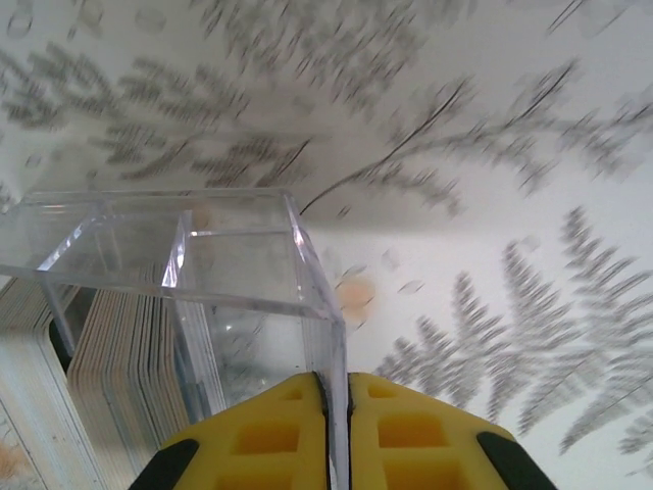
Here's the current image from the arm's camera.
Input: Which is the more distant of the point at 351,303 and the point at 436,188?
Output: the point at 351,303
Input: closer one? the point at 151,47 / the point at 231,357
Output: the point at 151,47
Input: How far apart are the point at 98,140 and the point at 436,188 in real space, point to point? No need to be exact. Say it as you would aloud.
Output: one hundred six millimetres
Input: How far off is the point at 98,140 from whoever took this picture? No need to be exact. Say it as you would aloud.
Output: one hundred twenty-five millimetres
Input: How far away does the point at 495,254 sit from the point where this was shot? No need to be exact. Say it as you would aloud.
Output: one hundred twenty-five millimetres
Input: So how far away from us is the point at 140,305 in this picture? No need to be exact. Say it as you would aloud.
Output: one hundred ten millimetres
